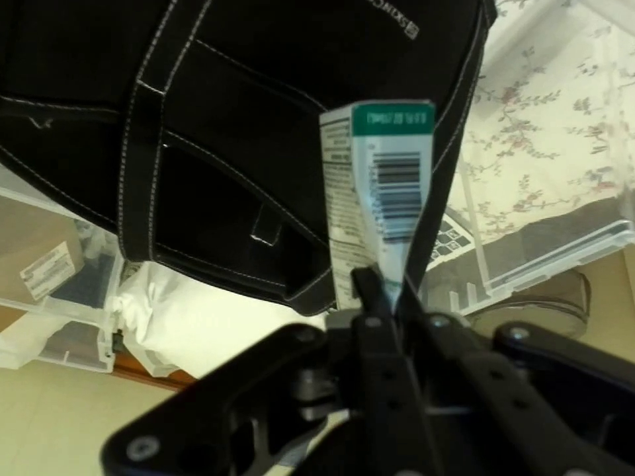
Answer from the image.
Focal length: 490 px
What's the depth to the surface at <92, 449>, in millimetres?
about 1511 mm
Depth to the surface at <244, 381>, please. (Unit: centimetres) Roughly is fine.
about 10 cm
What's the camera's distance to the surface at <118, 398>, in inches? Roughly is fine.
about 62 in
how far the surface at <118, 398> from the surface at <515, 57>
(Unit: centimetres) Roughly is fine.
about 154 cm
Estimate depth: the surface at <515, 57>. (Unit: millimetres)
about 548 mm
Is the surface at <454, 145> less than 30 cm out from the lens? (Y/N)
N
